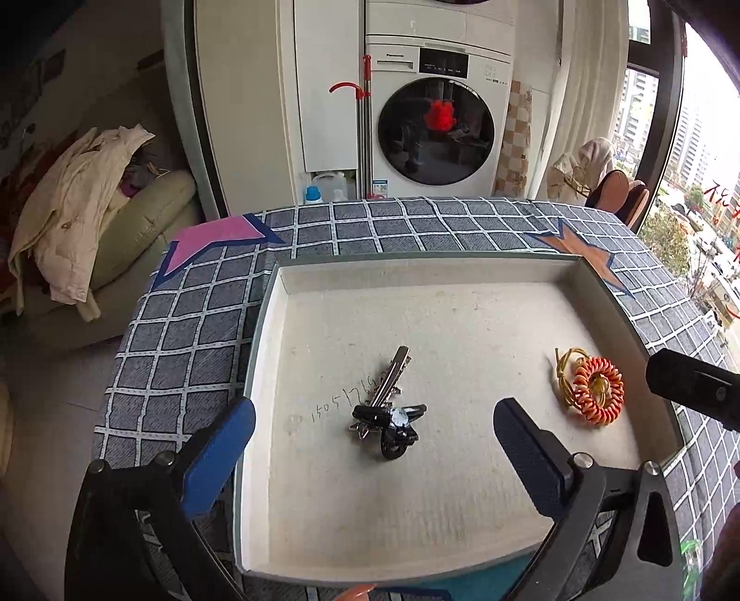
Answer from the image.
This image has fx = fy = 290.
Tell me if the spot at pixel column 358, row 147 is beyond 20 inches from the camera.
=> Yes.
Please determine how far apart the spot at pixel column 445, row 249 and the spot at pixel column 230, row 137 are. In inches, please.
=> Approximately 33 inches.
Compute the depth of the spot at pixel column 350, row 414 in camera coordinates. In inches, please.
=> Approximately 7 inches.
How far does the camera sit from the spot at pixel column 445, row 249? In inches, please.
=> Approximately 11 inches.
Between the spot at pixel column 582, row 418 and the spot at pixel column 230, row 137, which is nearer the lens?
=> The spot at pixel column 582, row 418.
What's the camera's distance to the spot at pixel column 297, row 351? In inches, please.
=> Approximately 8 inches.
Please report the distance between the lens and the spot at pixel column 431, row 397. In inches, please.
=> Approximately 7 inches.
